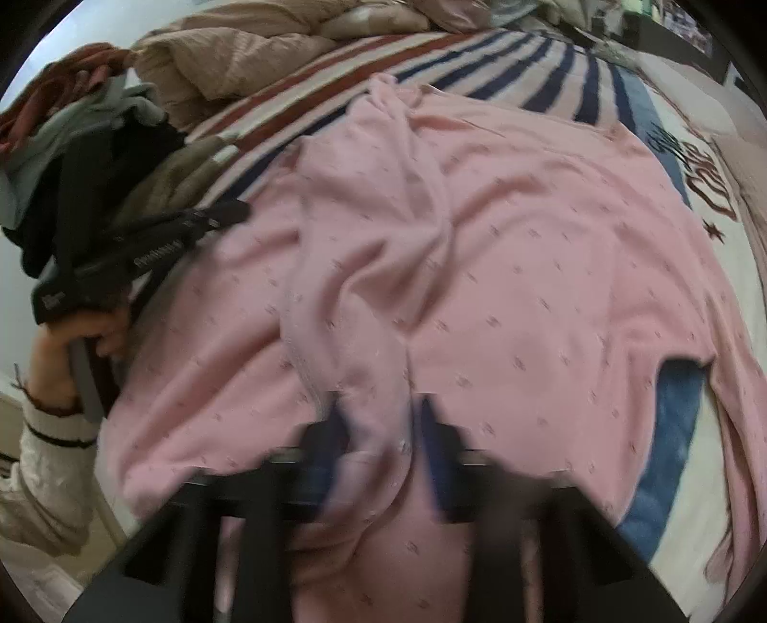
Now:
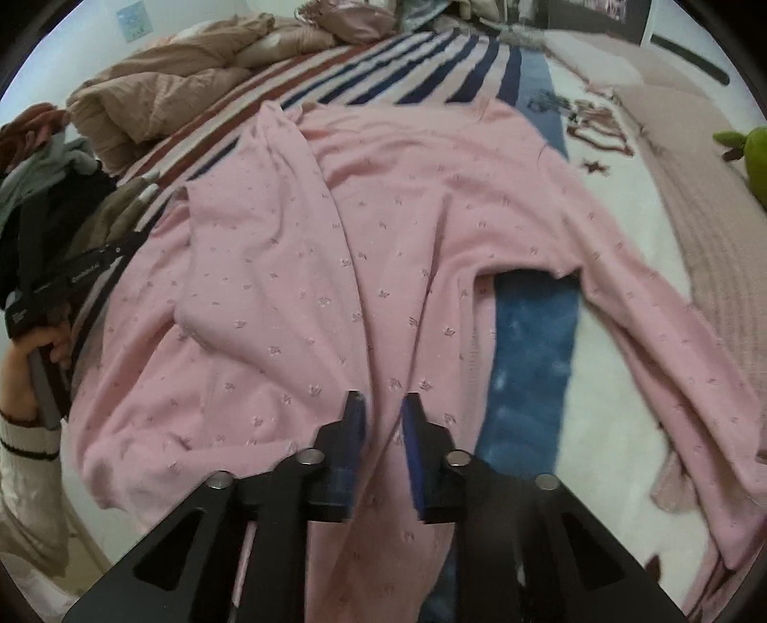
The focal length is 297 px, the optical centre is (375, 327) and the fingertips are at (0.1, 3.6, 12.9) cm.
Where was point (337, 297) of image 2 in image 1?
[519, 353]
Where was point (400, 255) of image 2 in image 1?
[577, 311]
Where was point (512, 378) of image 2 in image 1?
[653, 462]
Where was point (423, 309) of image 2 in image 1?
[599, 384]
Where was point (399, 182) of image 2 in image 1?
[567, 215]
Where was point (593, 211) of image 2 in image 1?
[723, 291]
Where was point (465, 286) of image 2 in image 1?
[648, 372]
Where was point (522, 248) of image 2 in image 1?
[683, 332]
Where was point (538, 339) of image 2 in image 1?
[674, 424]
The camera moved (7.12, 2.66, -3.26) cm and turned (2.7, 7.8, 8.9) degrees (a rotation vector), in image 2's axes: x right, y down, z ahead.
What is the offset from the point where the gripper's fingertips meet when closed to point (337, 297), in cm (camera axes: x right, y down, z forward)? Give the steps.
Match in image 1: (519, 353)
Lens distortion: too large to triangulate
Estimated depth ≈ 16.0 cm
Right of the camera = (x - centre x) * depth / focal length = (337 - 375) * 16.0 / 297 = -2.0 cm
Down from the camera = (y - centre y) * depth / focal length = (297 - 327) * 16.0 / 297 = -1.6 cm
Offset = (right, down, depth) - fingertips = (-2.0, -1.6, 16.0) - (0.1, 3.6, 12.9) = (-2.1, -5.2, 3.1) cm
Is that point where the fingertips would close? no
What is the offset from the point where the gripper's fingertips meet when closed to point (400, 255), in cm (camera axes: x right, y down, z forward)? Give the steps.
Match in image 1: (577, 311)
Lens distortion: too large to triangulate
Estimated depth ≈ 16.9 cm
Right of the camera = (x - centre x) * depth / focal length = (400 - 375) * 16.9 / 297 = 1.4 cm
Down from the camera = (y - centre y) * depth / focal length = (255 - 327) * 16.9 / 297 = -4.1 cm
Offset = (right, down, depth) - fingertips = (1.4, -4.1, 16.9) - (0.1, 3.6, 12.9) = (1.3, -7.7, 4.0) cm
Is that point where the fingertips would close? no
